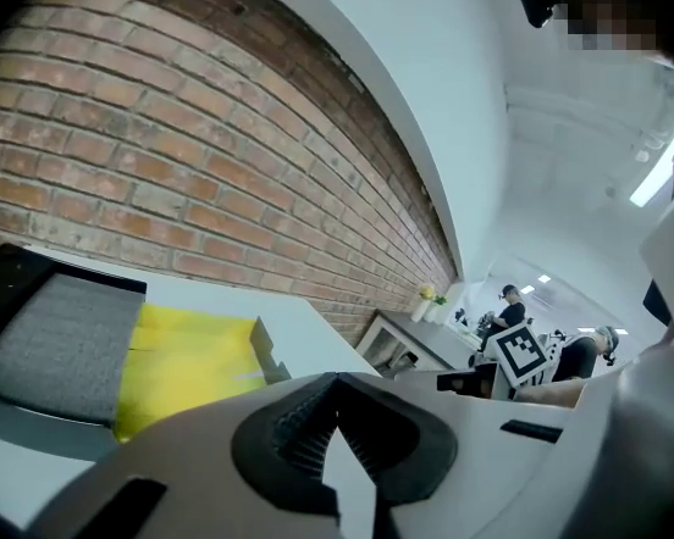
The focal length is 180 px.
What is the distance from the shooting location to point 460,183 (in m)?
0.811

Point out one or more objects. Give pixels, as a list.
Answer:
- box (56,338)

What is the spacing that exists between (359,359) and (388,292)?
0.732 metres

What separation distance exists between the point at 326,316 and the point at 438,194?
2.547 feet

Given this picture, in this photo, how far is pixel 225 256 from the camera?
42.5 cm

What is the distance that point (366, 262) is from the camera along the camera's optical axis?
829 mm

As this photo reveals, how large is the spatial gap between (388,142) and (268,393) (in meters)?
0.781

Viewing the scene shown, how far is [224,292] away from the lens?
42.3 centimetres

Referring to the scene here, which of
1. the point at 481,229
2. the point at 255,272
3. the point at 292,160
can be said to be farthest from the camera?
the point at 481,229

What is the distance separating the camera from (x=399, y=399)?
6.8 cm

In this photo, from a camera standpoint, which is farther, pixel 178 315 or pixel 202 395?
pixel 178 315

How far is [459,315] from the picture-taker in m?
4.126

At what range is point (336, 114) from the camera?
0.441m

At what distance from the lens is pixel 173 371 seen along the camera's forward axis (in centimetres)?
16.6

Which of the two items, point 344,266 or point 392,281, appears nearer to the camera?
point 344,266

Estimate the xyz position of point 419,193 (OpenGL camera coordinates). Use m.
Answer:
(0.416, 0.391, -0.866)

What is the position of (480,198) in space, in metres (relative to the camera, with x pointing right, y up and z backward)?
(1.023, 0.528, -1.101)

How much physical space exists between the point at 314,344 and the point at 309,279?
0.276 metres
